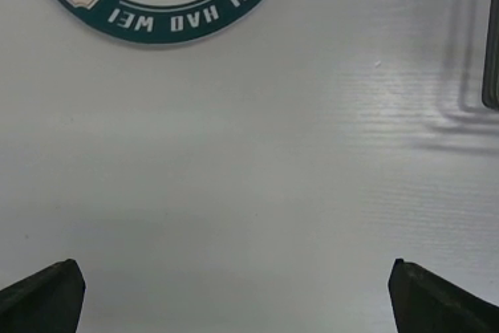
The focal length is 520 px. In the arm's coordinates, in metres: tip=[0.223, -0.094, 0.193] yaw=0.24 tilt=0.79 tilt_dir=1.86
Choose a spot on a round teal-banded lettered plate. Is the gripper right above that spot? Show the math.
Round teal-banded lettered plate: at (166, 23)
Where the gripper would land: (261, 210)
Error right in the picture ≈ -0.058 m
Error up in the picture ≈ 0.119 m
Picture right, in the arm's axes = (cos(yaw), sin(yaw)) = (cos(0.24), sin(0.24)) = (0.971, 0.238)
Picture up, in the arm's axes = (-sin(yaw), cos(yaw)) = (-0.238, 0.971)
Move = error right × picture right + error up × picture up = -0.058 × (0.971, 0.238) + 0.119 × (-0.238, 0.971) = (-0.085, 0.102) m
New position = tip + move = (0.223, -0.094) + (-0.085, 0.102) = (0.138, 0.008) m
Length of the move = √((-0.085)² + 0.102²) = 0.133 m
Lined up (within 0.02 m)? 0.133 ≥ 0.02, so no
